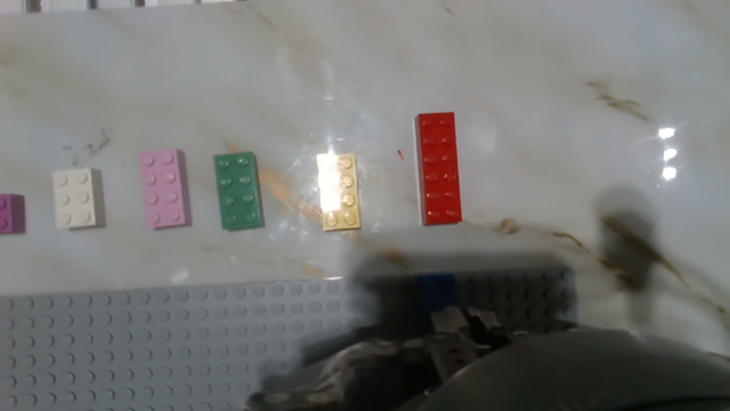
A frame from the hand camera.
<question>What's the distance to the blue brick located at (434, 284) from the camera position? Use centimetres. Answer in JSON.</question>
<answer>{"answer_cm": 22.5}</answer>
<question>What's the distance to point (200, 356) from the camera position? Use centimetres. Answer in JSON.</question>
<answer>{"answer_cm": 22.1}</answer>
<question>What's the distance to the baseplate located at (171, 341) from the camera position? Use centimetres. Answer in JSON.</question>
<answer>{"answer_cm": 22.1}</answer>
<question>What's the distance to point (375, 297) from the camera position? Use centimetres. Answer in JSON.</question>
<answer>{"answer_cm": 22.8}</answer>
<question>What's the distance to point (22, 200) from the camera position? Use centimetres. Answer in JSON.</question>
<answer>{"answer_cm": 21.9}</answer>
